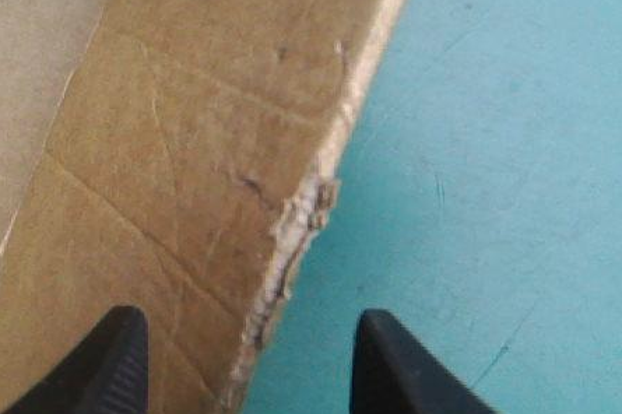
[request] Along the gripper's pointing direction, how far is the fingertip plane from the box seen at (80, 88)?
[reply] 10.3 cm
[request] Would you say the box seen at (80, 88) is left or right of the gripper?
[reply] left
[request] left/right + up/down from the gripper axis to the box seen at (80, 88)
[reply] left 5.1 cm and up 2.4 cm
